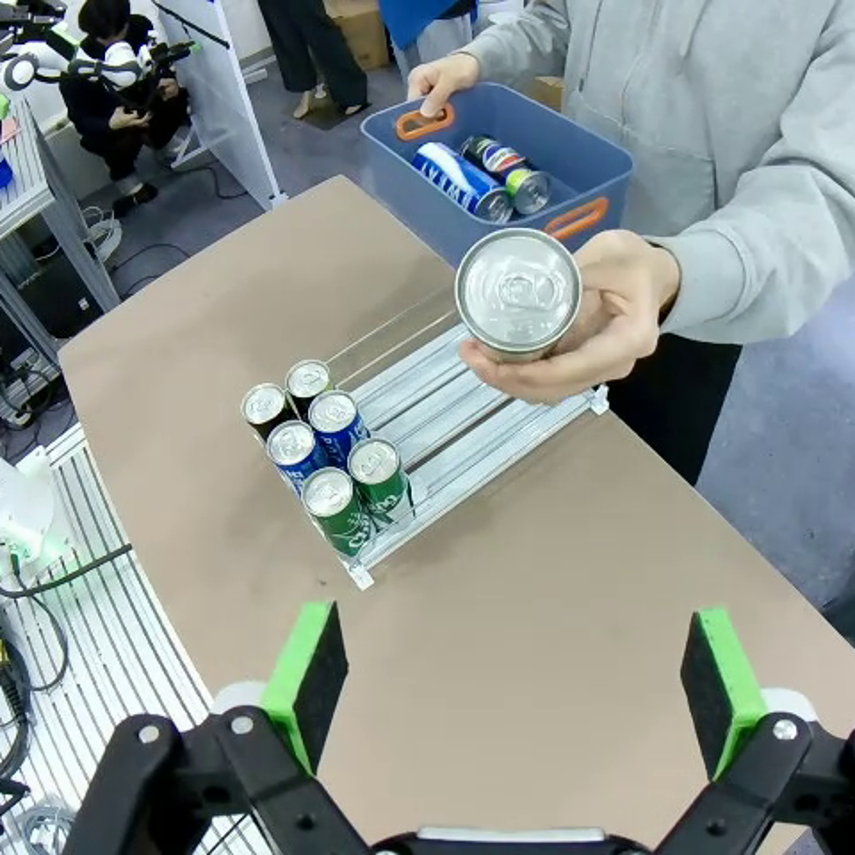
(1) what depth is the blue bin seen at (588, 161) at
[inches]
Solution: 26.3 inches or so.
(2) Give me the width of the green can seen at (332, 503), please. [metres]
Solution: Probably around 0.048 metres.
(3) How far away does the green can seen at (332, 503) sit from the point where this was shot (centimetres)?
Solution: Looks like 59.8 centimetres.
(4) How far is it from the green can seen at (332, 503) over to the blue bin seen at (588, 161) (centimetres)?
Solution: I'd say 46.0 centimetres.
